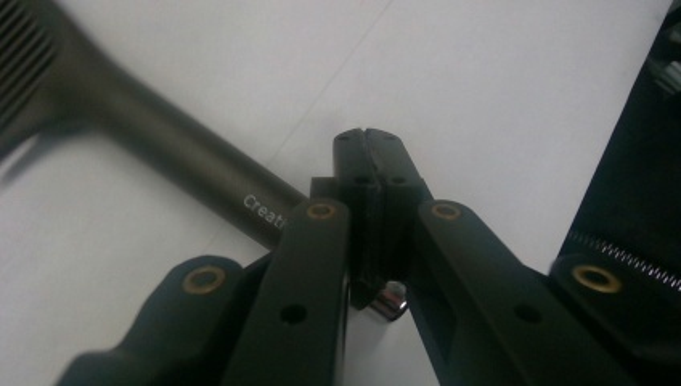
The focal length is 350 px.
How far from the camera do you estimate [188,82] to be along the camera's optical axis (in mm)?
112

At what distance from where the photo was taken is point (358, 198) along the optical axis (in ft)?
0.28

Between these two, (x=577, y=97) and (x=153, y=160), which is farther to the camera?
(x=577, y=97)

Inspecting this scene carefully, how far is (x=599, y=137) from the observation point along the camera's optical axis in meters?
0.15

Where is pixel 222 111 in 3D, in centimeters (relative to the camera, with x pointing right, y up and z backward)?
(-3.8, 2.6, -11.3)

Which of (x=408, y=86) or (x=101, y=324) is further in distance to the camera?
(x=408, y=86)

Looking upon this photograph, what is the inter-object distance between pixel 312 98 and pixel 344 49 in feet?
0.08

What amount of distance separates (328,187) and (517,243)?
0.08m

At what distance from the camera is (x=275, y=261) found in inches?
2.51

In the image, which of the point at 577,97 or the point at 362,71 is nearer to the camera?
the point at 362,71

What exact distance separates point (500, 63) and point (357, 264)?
0.11m

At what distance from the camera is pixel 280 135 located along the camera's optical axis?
11.6 cm

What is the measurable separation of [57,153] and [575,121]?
0.620 ft

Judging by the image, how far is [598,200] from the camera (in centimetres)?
14.4

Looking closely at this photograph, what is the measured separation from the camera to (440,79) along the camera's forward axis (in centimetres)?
13.3

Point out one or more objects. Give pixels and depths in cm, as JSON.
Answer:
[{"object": "handle", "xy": [172, 151], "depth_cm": 9.3}, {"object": "shiny metal end cap", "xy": [387, 299], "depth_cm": 9.7}]

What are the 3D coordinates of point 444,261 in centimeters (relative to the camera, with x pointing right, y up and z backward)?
(2.0, -1.3, -6.5)

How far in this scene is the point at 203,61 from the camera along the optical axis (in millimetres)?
113
